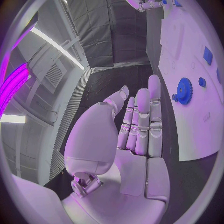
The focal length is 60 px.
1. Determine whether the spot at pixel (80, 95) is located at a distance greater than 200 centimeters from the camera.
No.
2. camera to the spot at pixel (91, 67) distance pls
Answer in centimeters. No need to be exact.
Its depth is about 137 centimeters.
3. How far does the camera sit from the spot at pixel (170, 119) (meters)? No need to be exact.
Approximately 0.20 meters.
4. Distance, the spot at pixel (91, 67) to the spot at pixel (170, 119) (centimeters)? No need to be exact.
About 168 centimeters.
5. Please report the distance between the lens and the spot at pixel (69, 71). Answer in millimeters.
Its depth is about 1736 millimeters.
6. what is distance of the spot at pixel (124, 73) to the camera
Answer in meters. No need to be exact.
Roughly 1.03 meters from the viewpoint.
